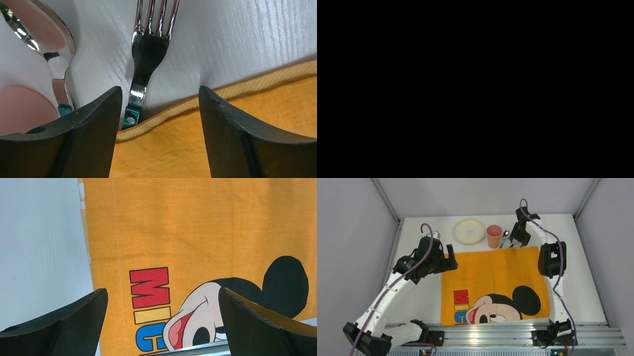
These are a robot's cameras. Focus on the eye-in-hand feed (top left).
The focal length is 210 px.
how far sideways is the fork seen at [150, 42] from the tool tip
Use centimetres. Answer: 0.5 to the left
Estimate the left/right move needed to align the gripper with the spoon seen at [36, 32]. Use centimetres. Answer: 7.2 to the left
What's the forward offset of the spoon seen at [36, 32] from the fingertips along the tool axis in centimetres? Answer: 1.1
